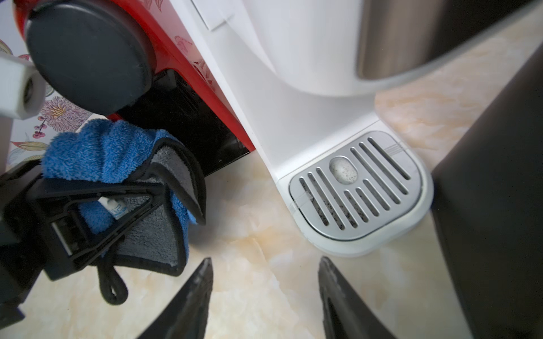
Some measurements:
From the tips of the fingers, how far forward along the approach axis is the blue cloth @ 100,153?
6.3 centimeters

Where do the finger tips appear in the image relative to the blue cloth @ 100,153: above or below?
Below

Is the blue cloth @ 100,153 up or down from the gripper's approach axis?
Up

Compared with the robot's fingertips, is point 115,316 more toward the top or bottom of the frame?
Bottom

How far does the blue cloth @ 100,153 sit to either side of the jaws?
Left: 12.1 centimeters

